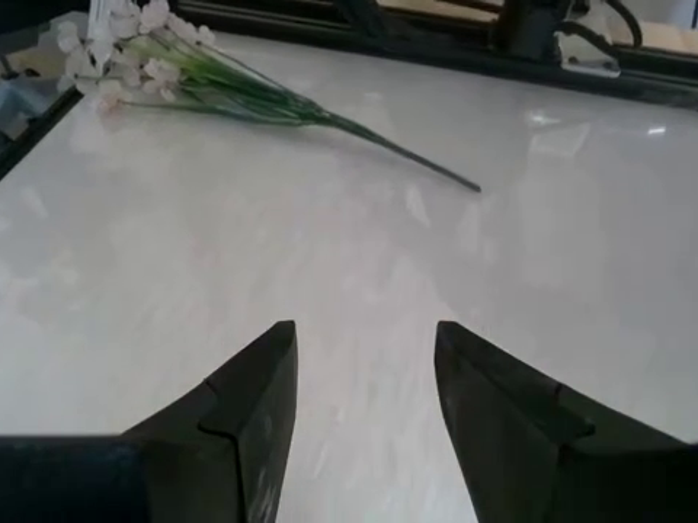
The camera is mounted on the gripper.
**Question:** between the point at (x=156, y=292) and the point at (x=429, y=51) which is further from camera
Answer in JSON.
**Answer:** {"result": "point at (x=429, y=51)"}

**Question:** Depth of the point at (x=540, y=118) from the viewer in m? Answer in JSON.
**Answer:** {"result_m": 0.420}

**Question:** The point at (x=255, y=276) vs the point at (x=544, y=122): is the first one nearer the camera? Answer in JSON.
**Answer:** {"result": true}

